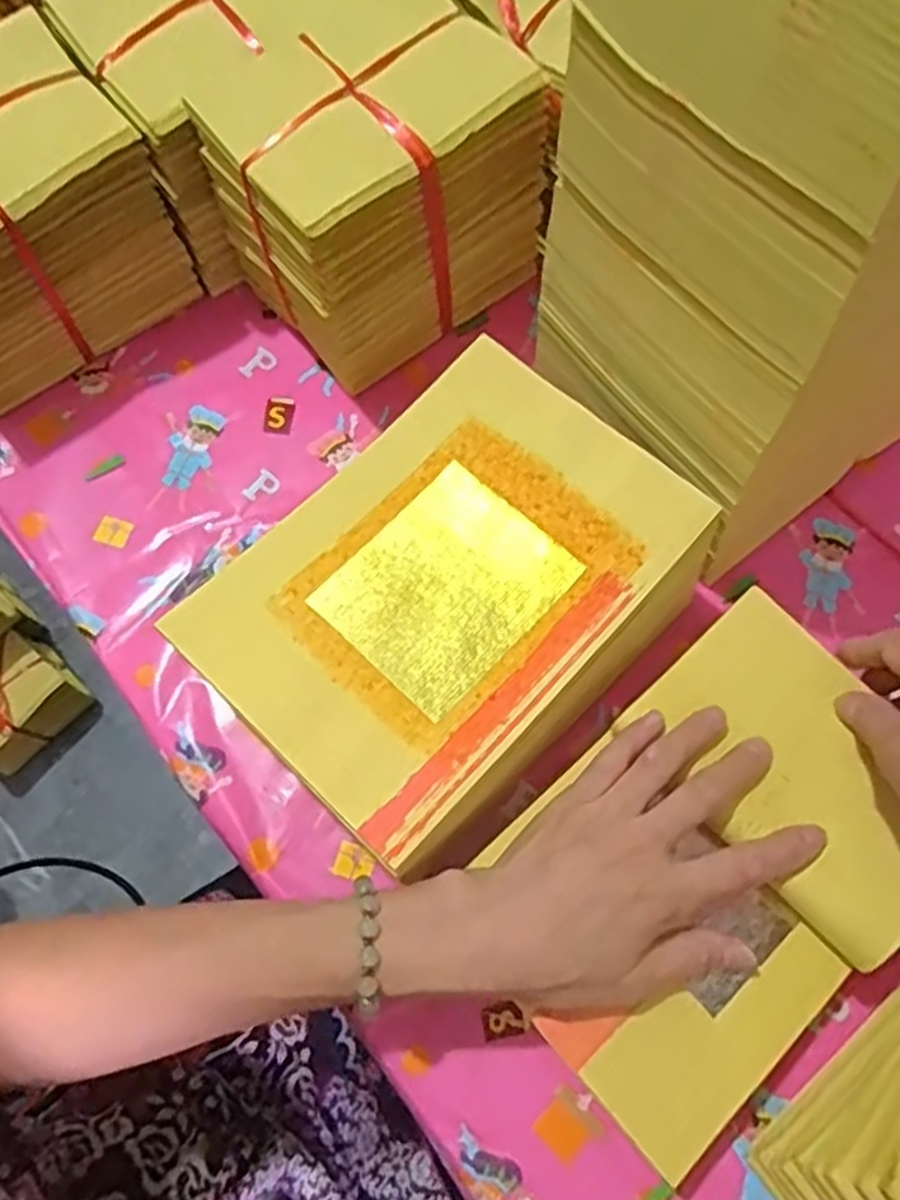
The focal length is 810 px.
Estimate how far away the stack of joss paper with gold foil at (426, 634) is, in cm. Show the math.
Edges: (277, 757), (616, 429)
Actual size ~ 25.1 cm
Size in pixels = sqrt((616 - 277)**2 + (757 - 429)**2) = 472 px
Distance = focal length * actual size / size in pixels = 810 * 25.1 / 472 = 43.1 cm
